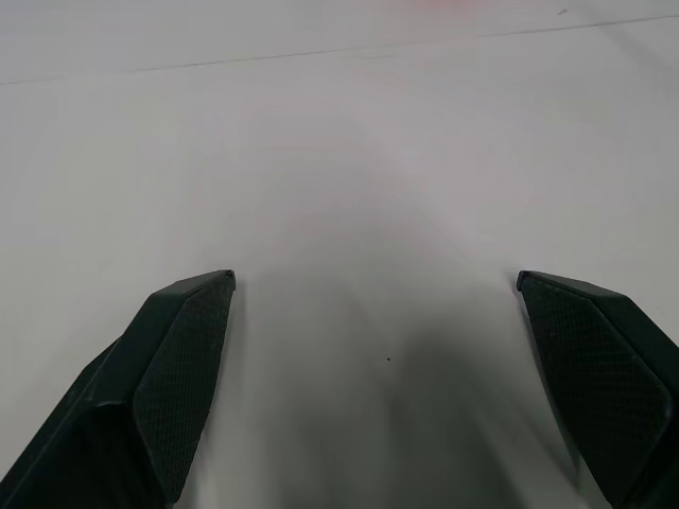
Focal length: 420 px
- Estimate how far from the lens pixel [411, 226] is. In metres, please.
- about 0.121 m
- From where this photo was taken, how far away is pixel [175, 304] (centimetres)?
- about 7.0 cm
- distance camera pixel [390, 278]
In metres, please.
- about 0.109 m
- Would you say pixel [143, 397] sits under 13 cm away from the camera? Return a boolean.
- true
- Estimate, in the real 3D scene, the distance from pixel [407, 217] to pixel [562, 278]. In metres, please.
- about 0.047 m
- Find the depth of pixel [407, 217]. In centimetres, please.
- about 12.3 cm
